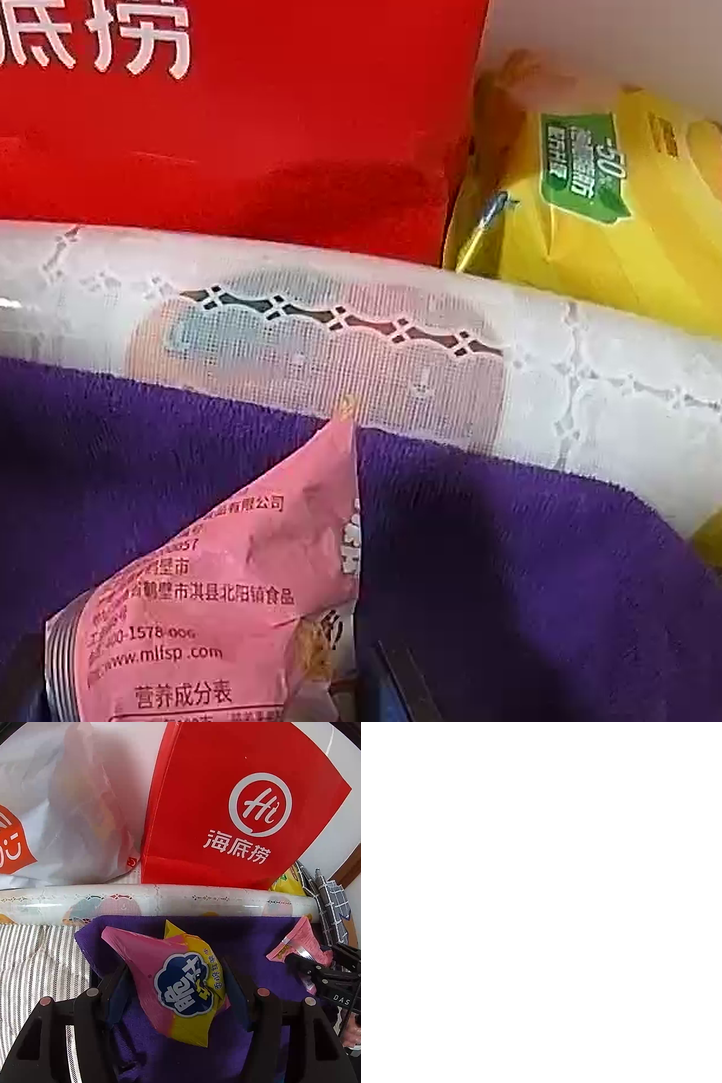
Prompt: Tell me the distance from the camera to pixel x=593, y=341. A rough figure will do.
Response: The picture puts pixel x=593, y=341 at a depth of 0.17 m.

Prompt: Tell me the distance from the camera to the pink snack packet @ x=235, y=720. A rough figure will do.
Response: The picture puts the pink snack packet @ x=235, y=720 at a depth of 0.08 m.

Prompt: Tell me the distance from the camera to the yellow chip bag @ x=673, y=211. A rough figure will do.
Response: The picture puts the yellow chip bag @ x=673, y=211 at a depth of 0.20 m.

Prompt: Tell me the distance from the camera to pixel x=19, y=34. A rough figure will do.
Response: The picture puts pixel x=19, y=34 at a depth of 0.16 m.

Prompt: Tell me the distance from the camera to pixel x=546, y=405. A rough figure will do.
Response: The picture puts pixel x=546, y=405 at a depth of 0.16 m.

